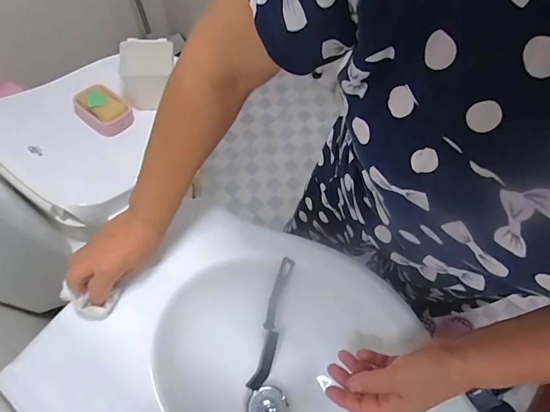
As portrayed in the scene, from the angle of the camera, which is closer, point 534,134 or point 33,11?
point 534,134

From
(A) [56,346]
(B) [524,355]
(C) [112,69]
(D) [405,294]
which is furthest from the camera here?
(C) [112,69]

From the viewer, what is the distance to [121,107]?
2.985 feet

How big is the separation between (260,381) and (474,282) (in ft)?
1.144

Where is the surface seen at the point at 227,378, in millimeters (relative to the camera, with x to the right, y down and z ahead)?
(-69, 249, 570)

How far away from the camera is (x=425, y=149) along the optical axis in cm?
26.8

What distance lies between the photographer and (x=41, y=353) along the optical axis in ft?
1.668

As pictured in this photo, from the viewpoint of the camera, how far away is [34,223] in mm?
848

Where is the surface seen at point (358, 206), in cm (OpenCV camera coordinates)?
(10.5, 0.0, 49.9)

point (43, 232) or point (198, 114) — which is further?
point (43, 232)

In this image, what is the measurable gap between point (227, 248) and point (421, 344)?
289 mm

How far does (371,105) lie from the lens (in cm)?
28.8

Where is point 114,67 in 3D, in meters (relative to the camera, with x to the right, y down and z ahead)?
(-0.402, -0.347, 0.988)

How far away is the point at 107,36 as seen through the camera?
1.518 m

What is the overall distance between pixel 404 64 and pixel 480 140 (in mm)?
68

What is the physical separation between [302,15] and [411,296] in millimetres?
638

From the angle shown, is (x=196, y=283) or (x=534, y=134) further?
(x=196, y=283)

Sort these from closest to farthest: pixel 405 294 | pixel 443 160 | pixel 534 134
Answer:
pixel 534 134 < pixel 443 160 < pixel 405 294

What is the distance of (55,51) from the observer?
1388 mm

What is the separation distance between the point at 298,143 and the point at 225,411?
1.054 meters

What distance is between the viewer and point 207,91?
369 millimetres

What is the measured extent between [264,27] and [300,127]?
1.213m

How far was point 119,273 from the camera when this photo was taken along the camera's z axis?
0.481m
